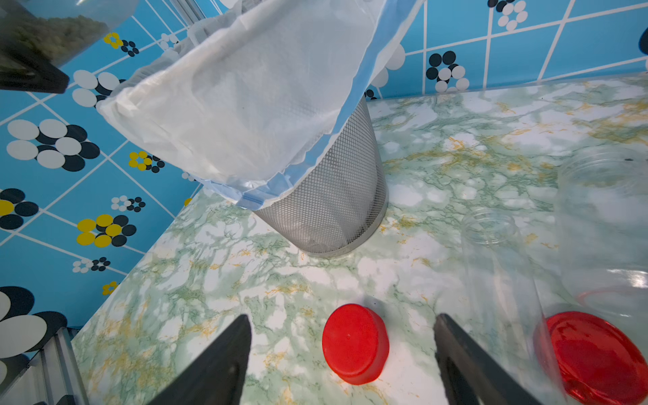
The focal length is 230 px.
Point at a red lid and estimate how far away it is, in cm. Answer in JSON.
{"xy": [354, 339], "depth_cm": 23.6}
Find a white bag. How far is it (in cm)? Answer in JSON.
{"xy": [241, 114], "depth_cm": 15.1}
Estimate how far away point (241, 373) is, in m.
0.09
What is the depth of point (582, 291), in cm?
21.7
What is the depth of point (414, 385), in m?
0.22
